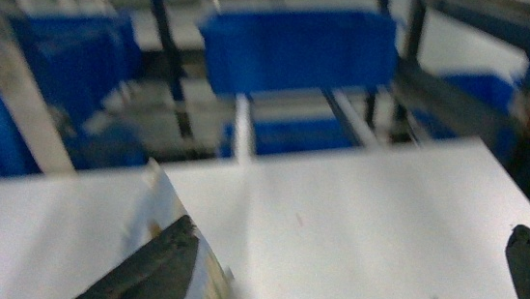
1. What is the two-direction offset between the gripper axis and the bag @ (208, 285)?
Left by 97 millimetres; down by 178 millimetres.
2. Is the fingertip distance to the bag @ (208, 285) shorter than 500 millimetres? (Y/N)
Y.
